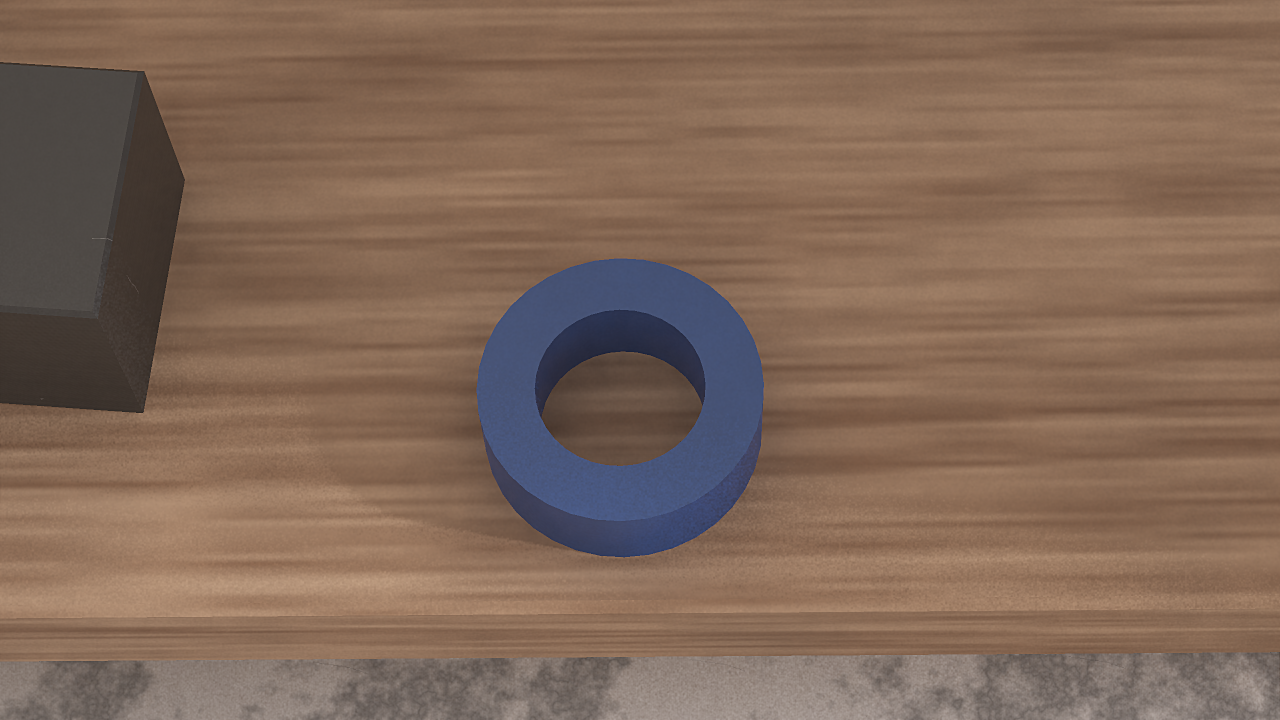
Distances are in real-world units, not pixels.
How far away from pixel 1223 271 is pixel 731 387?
0.344 ft

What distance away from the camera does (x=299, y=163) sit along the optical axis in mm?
545

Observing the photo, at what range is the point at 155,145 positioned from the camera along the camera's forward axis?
517 mm

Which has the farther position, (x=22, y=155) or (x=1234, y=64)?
(x=1234, y=64)

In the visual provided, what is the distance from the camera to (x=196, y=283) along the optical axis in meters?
0.535

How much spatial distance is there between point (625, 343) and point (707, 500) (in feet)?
0.138

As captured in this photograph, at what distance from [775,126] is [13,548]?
173mm

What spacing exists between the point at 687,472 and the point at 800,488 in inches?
1.14

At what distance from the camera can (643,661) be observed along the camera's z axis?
1187mm

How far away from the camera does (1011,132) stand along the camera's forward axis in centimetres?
54.4

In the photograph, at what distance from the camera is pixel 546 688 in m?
1.183

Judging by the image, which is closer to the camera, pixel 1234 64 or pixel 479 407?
pixel 479 407

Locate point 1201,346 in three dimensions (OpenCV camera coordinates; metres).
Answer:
(0.110, -0.003, 0.524)

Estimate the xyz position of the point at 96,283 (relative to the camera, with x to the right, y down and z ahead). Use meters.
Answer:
(-0.098, -0.014, 0.485)

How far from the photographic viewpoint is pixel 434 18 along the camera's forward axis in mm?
559

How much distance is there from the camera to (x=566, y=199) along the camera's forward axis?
21.28 inches

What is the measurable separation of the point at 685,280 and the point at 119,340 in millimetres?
107

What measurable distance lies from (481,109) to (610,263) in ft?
0.184

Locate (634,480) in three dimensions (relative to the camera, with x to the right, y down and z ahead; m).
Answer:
(-0.001, 0.022, 0.494)

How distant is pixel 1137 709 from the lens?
117.3 centimetres
